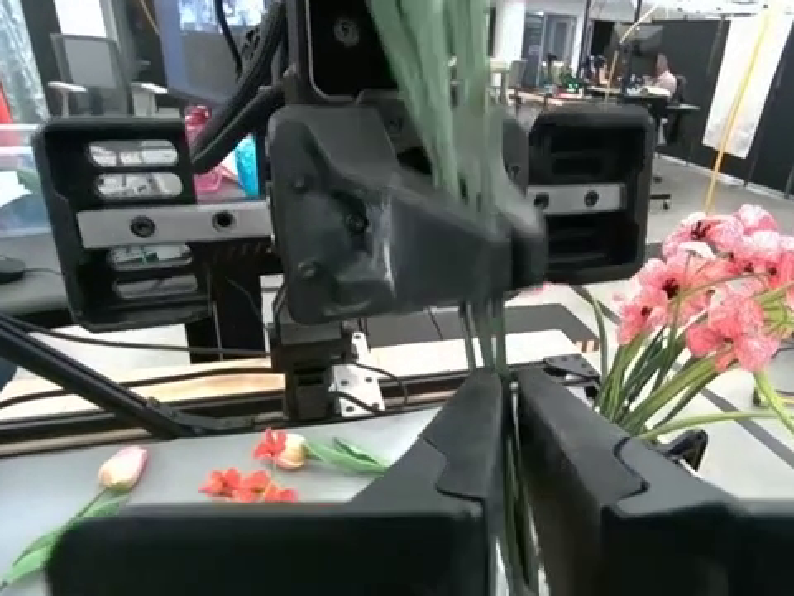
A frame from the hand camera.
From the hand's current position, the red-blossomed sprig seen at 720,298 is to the right.
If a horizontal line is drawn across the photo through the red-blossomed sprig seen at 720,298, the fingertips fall below it.
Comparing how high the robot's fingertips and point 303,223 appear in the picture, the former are lower.
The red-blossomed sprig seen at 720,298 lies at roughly 234 mm from the camera.
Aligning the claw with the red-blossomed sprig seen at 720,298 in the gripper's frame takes 105 mm right and 26 mm down.
